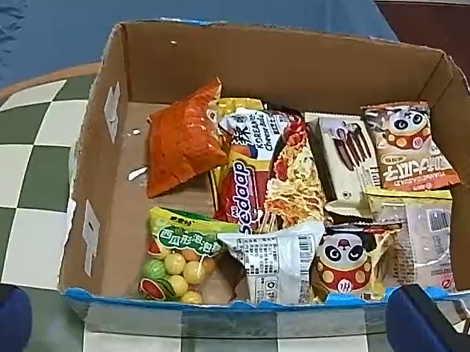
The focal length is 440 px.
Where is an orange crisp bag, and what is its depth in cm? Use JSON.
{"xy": [186, 143], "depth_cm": 36.3}
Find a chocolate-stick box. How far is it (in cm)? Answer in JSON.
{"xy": [346, 154], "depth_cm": 39.7}
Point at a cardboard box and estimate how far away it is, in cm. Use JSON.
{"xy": [90, 175], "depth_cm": 31.7}
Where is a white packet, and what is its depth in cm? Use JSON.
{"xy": [275, 257], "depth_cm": 31.0}
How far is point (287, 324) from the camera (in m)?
0.279
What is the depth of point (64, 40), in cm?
110.8
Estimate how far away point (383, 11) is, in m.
1.909
